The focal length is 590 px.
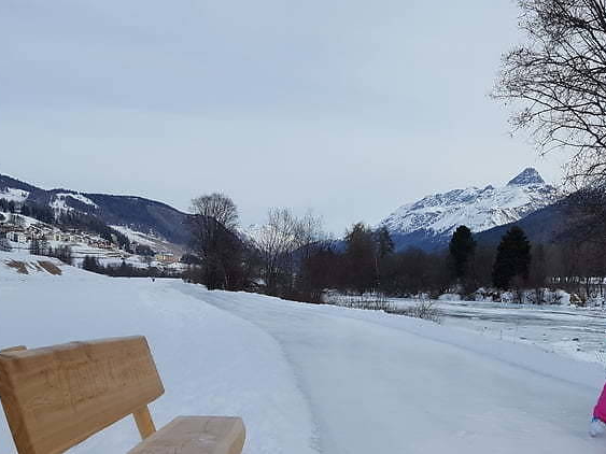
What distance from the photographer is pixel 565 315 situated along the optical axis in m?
36.9

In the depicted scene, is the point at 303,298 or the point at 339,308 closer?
the point at 339,308

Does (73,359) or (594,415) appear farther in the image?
(594,415)

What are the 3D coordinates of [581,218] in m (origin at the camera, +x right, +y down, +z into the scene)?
(5.15, -0.15, 11.00)

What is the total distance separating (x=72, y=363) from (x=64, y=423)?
0.23m

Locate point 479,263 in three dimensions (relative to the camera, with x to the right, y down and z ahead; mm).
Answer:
(21454, 4384, 72372)

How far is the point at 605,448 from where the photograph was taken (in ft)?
15.7

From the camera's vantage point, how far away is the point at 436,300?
211ft

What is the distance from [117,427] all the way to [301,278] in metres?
51.2

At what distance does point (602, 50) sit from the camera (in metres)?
10.7

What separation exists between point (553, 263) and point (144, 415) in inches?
3313

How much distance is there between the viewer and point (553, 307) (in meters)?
49.2

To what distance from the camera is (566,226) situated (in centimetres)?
1140

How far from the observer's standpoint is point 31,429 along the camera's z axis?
1.75 m

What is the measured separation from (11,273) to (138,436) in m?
65.5

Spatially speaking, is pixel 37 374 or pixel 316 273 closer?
pixel 37 374

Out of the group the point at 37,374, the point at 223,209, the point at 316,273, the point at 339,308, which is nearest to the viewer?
the point at 37,374

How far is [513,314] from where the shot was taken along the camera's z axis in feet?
123

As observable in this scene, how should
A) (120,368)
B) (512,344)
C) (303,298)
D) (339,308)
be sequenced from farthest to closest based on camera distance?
(303,298), (339,308), (512,344), (120,368)

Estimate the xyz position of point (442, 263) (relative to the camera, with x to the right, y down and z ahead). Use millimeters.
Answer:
(18285, 4714, 77801)

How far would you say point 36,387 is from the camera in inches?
71.9

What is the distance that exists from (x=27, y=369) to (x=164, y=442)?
2.97 feet

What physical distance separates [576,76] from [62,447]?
10.7 metres
